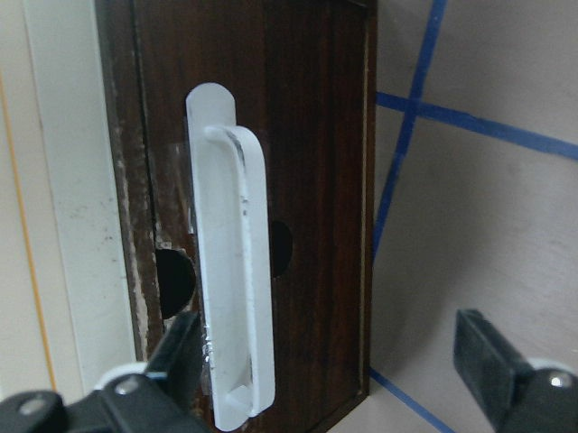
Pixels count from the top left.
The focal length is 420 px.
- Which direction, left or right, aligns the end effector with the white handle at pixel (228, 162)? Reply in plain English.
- To line up with the white handle at pixel (228, 162), the gripper must shift left.
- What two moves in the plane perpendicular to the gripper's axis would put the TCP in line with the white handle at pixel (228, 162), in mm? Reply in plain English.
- In gripper coordinates, pointing the fingers straight at the white handle at pixel (228, 162) calls for a shift of 47 millimetres left and 53 millimetres up.
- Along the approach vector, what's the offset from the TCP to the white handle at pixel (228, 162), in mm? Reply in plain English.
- Projected onto the approach axis, the distance from the fingertips to the white handle at pixel (228, 162) comes to 63 millimetres.
